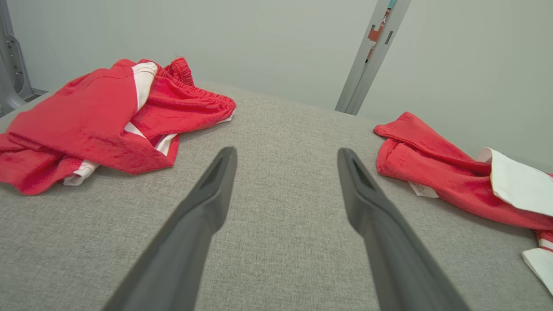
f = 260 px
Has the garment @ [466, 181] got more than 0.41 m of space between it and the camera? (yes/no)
No.
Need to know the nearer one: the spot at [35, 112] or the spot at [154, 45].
The spot at [35, 112].
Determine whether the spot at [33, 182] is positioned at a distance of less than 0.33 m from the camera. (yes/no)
Yes.
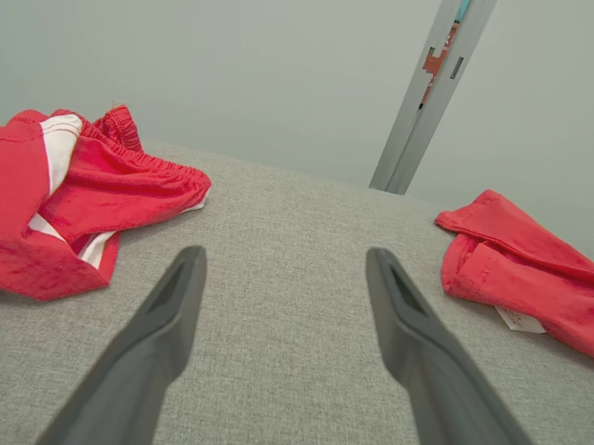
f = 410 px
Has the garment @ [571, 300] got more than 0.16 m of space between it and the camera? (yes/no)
Yes.
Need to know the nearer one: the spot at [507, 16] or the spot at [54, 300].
The spot at [54, 300].
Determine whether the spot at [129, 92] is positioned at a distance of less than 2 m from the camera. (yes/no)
Yes.
